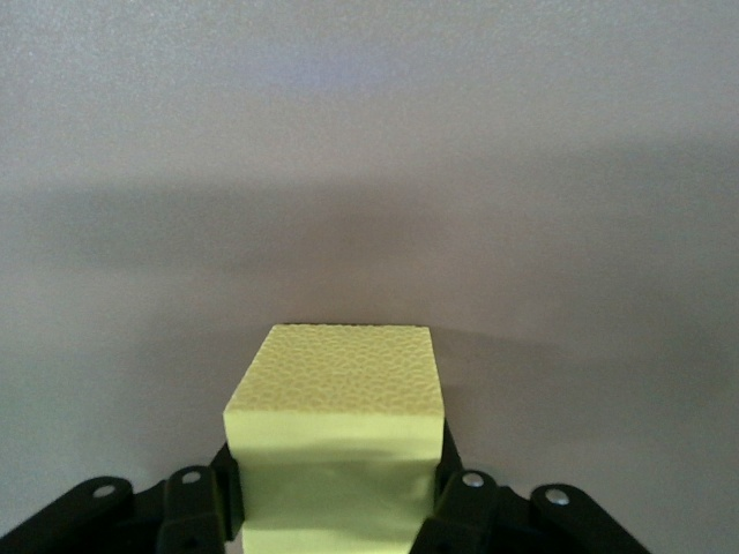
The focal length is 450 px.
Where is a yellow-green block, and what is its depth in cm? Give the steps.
Location: (335, 414)
Opposite edges: (228, 439), (441, 439)
Size in the image = 441 − 228 = 213 px
Physical size ≈ 5.7 cm
Distance from the camera = focal length × physical size ÷ size in the image = 450 × 5.7 ÷ 213 = 12.0 cm
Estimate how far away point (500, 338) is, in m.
0.168
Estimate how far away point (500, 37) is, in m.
0.128
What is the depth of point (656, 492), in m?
0.194
